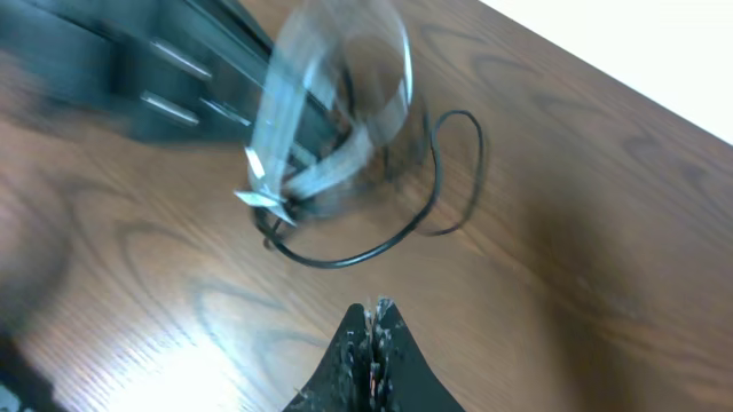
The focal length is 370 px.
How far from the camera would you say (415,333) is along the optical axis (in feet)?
1.367

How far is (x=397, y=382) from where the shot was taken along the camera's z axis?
0.206ft

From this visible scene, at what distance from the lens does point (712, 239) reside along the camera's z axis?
479 mm

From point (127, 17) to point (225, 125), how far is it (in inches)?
2.13

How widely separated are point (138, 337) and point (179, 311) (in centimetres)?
4.8

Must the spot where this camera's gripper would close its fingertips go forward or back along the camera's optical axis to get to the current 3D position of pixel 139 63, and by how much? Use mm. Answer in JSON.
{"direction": "forward", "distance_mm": 44}

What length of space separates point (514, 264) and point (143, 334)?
0.428m

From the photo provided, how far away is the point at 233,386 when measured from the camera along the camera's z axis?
387 millimetres

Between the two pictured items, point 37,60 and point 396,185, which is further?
point 396,185

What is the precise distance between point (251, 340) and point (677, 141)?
62.4 cm

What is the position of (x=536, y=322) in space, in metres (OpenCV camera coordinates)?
(0.202, 0.137, 0.430)

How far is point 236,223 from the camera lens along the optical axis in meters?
0.439

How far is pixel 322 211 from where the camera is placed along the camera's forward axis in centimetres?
45.1

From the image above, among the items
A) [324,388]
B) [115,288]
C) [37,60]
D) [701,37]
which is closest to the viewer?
[324,388]

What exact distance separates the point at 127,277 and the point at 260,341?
0.545ft

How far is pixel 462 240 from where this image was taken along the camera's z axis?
1.487 ft

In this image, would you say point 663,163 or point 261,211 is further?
point 663,163

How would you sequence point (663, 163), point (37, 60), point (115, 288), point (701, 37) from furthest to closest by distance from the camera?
point (663, 163)
point (701, 37)
point (115, 288)
point (37, 60)

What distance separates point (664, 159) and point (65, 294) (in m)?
0.767

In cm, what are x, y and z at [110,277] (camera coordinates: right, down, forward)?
(-28.1, 8.1, 41.0)

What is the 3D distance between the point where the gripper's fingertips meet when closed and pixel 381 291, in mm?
340

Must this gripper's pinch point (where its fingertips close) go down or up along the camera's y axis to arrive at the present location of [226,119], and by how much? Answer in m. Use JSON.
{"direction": "up", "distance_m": 0.073}

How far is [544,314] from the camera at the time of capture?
1.424 feet

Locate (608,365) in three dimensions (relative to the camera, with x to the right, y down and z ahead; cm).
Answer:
(28.2, 18.5, 42.2)

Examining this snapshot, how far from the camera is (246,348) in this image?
39.9 cm

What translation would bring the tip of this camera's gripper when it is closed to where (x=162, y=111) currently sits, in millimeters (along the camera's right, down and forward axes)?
(-83, -74, 59)
